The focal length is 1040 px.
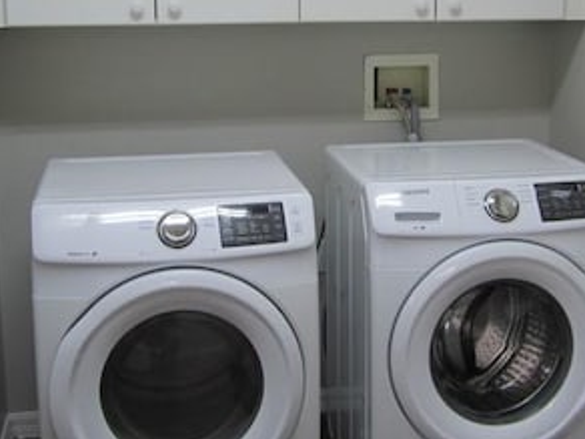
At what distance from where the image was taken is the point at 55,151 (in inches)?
121

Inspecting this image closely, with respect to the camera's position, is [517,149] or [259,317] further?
[517,149]

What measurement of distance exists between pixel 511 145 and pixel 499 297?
0.57 m

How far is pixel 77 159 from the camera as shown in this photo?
295 centimetres

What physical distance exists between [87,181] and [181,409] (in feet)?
1.97

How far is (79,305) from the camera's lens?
7.52ft

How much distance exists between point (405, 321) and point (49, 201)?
0.86 metres

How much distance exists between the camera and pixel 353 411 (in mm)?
2744

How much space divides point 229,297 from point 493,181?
0.70 metres

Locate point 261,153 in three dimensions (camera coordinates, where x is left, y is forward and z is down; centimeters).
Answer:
(9, 299, -19)

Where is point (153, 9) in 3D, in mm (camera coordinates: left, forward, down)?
(365, 2731, -553)

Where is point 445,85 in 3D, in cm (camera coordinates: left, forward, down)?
(-48, 323, -42)

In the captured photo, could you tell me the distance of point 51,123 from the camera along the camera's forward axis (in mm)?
3056

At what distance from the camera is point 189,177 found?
2.62 metres

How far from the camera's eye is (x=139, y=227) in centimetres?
231

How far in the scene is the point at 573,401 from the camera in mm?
2554

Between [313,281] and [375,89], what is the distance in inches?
38.7

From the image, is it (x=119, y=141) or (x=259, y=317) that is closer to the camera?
(x=259, y=317)

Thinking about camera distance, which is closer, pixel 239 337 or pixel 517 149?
pixel 239 337

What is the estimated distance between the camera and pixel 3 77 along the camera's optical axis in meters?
3.01

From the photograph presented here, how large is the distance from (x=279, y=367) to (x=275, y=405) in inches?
3.7
